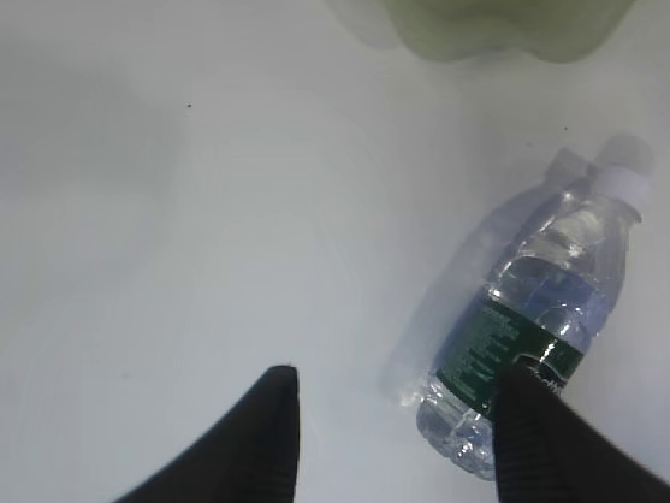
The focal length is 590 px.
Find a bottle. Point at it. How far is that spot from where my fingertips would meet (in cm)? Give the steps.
Where the fingertips would meet: pixel (397, 406), depth ≈ 12.0 cm
Bottle: pixel (546, 300), depth ≈ 29.9 cm
Forward = object depth - fingertip depth = 29.9 - 12.0 = 17.9 cm
Right of the fingertips ≈ 7.9 cm
Down from the fingertips ≈ -0.7 cm
Distance = √(forward² + right² + down²) = √(17.9² + 7.9² + (-0.7)²) = 19.6 cm
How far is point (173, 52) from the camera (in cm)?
34.4
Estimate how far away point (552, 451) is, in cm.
8.6
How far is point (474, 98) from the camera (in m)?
0.347
